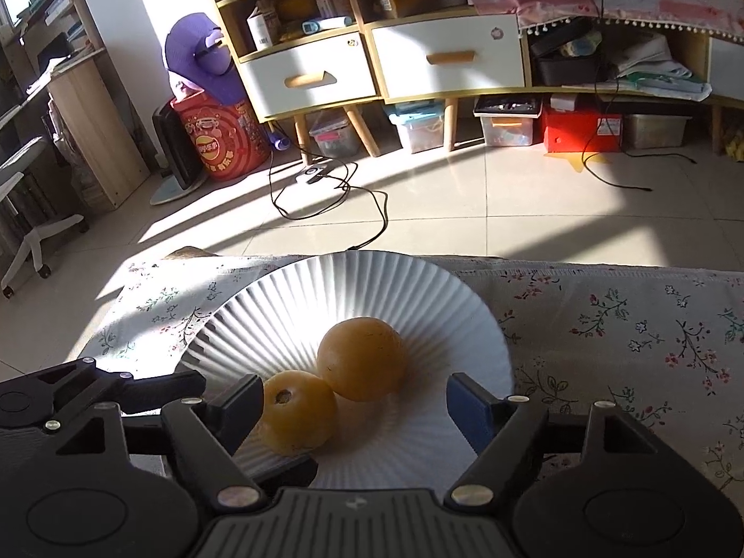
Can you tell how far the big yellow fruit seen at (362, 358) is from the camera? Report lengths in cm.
I'd say 20.7 centimetres.
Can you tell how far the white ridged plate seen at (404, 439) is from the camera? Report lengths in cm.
I'd say 20.1 centimetres.
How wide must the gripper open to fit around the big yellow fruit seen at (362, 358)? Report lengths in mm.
About 50 millimetres across.
